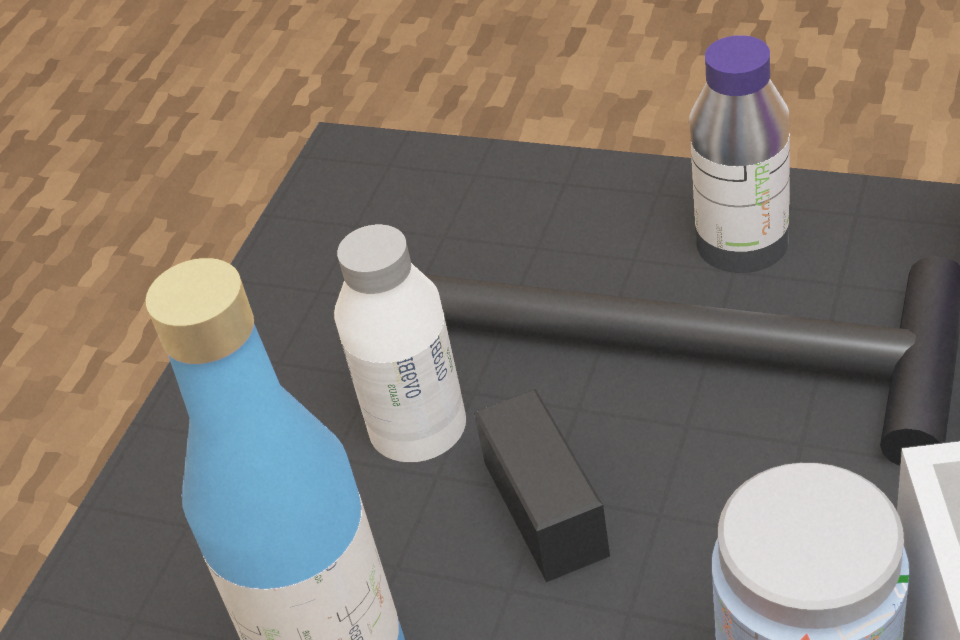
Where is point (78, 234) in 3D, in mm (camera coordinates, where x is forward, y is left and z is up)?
(2195, 581, 124)

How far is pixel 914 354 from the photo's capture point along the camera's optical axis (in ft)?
2.24

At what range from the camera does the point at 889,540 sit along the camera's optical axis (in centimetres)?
49.9

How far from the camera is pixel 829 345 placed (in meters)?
0.70

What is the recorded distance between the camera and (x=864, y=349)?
0.69 metres

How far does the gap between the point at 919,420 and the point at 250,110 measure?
182.2 centimetres

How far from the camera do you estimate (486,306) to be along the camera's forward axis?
0.75 metres

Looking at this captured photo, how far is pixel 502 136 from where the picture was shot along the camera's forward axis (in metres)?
2.22

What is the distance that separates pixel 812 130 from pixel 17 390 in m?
1.14

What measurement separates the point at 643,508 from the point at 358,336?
5.83 inches

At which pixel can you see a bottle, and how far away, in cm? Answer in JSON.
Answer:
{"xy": [740, 159], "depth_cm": 72.0}

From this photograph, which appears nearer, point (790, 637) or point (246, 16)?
point (790, 637)

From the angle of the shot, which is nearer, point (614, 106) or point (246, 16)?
point (614, 106)

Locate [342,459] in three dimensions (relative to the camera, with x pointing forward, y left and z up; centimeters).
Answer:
(53.1, 4.8, -4.9)

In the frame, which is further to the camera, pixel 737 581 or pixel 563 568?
pixel 563 568

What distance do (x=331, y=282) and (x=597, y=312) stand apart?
158mm

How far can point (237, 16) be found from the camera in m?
2.55

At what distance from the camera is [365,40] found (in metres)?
2.44
